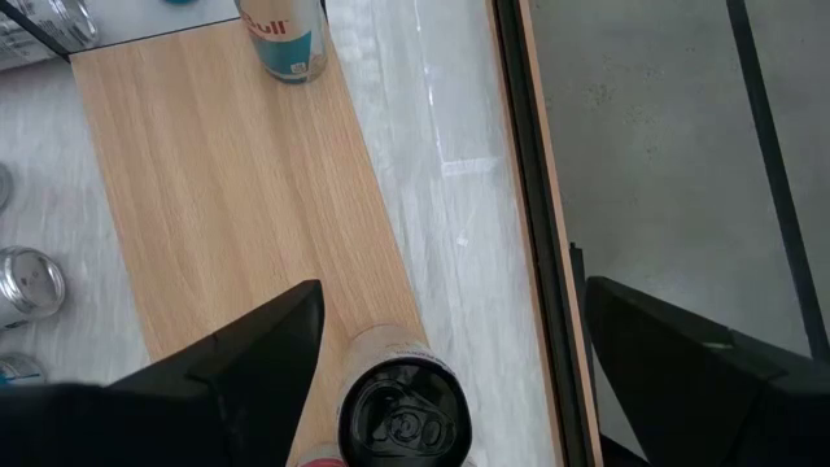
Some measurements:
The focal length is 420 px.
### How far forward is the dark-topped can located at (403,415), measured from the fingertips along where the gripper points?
About 3.2 centimeters.

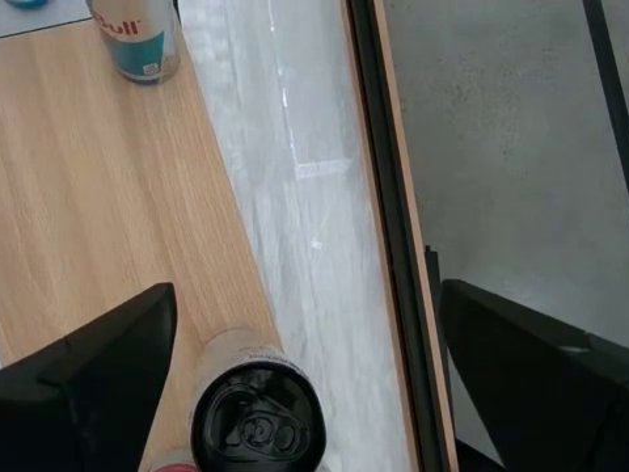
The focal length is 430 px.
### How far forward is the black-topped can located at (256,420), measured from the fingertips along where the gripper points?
About 3.2 centimeters.

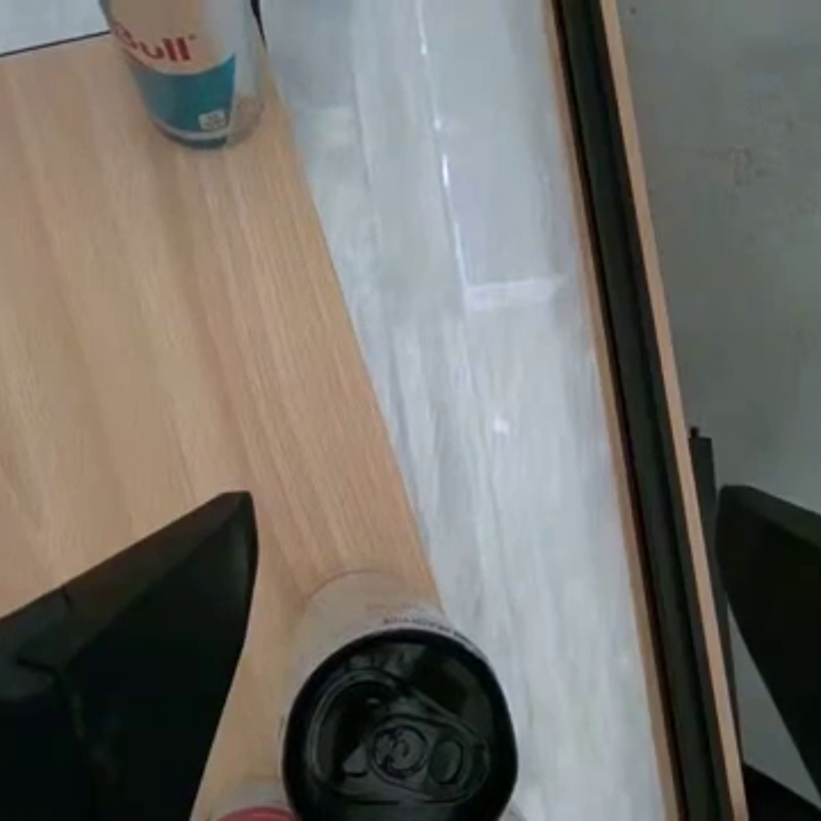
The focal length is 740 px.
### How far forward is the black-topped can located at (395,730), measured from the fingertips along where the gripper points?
About 3.3 centimeters.

